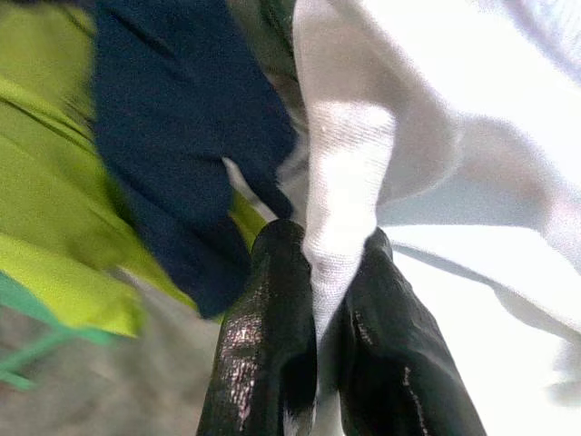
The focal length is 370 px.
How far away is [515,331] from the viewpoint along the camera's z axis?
112 millimetres

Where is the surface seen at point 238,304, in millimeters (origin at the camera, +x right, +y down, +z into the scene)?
(-9, 15, 63)

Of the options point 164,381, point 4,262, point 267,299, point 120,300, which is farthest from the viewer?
point 164,381

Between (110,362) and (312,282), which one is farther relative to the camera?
(110,362)

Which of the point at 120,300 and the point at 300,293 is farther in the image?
the point at 120,300

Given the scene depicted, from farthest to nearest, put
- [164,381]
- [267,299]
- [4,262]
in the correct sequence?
1. [164,381]
2. [4,262]
3. [267,299]

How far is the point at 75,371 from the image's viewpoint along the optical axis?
3.146 feet

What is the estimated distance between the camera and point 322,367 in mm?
68

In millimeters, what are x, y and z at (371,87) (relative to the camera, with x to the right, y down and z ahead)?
(14, -22, 61)

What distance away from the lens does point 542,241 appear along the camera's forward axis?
0.105m

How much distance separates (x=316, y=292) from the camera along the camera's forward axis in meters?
0.065

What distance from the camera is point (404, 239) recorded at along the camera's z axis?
0.102 meters

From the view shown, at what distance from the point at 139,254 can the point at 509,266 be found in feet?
1.207

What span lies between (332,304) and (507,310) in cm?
7.8

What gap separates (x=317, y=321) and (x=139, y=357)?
3.284ft

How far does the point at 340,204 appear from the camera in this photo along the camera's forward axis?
6.2 cm

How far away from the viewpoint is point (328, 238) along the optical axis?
6.3 cm

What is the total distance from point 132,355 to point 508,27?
1046 mm

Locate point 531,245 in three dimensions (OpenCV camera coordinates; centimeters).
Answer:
(7.0, 0.8, 10.5)

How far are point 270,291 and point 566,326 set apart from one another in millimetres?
101

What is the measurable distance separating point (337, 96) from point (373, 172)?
14mm

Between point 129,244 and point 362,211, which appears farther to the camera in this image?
point 129,244

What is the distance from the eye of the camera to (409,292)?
0.063 m
